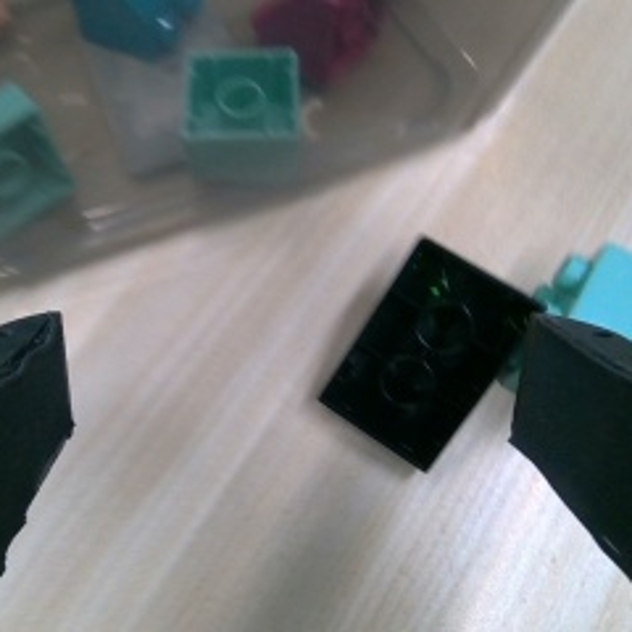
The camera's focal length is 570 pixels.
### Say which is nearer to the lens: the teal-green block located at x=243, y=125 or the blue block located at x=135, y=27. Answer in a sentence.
Between the teal-green block located at x=243, y=125 and the blue block located at x=135, y=27, the lens is nearest to the teal-green block.

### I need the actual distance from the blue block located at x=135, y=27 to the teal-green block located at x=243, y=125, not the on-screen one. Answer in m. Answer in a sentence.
From the blue block located at x=135, y=27 to the teal-green block located at x=243, y=125 it is 0.066 meters.

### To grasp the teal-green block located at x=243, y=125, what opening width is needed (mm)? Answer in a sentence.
The true width of the teal-green block located at x=243, y=125 is 31 millimeters.

